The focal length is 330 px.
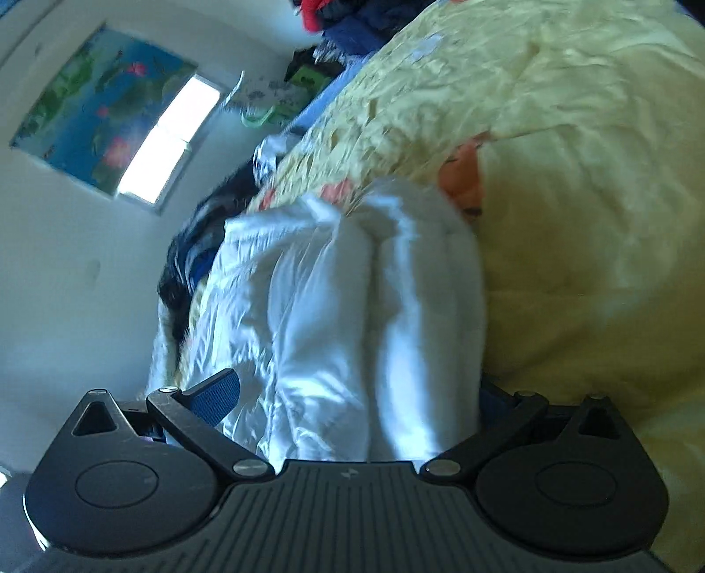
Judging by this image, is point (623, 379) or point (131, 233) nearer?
point (623, 379)

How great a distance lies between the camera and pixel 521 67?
0.575 ft

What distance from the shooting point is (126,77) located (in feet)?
5.346

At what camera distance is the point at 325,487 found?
0.052m

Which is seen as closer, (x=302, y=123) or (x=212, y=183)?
(x=302, y=123)

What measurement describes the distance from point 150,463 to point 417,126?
302 millimetres

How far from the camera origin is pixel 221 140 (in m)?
2.104

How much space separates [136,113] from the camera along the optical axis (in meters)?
1.741

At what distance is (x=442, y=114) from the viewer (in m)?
0.242

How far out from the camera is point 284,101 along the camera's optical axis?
1854 millimetres

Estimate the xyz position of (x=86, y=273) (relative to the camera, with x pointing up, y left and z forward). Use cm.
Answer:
(14.9, 178.3, 171.1)

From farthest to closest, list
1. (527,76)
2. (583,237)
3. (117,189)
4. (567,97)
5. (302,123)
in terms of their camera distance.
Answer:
1. (117,189)
2. (302,123)
3. (527,76)
4. (567,97)
5. (583,237)

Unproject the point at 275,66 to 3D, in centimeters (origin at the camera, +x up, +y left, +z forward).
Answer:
(191.7, 61.4, 222.8)

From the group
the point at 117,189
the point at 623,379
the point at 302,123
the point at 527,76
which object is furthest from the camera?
the point at 117,189

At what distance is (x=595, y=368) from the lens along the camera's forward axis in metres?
0.092

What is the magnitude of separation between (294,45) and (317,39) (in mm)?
245

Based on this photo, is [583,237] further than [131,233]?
No

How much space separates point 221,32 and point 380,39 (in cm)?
188.9

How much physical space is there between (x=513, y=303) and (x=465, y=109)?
17.3cm

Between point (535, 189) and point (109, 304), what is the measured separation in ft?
7.919

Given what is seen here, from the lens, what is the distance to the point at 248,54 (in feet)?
6.886

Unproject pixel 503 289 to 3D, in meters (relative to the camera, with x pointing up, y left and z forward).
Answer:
(0.003, -0.071, 0.140)

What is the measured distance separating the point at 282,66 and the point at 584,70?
2.870 m
